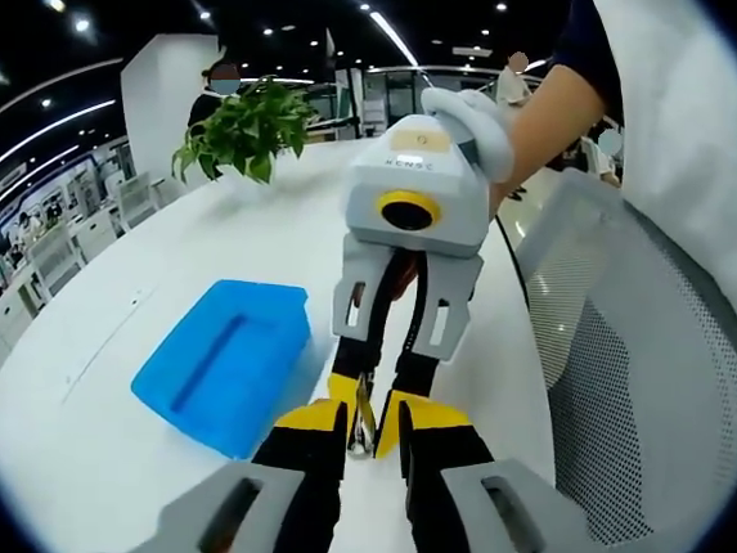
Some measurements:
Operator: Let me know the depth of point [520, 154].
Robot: 181 mm
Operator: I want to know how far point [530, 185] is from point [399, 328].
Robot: 3986 mm
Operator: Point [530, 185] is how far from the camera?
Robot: 3241 mm
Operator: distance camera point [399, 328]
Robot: 272 mm
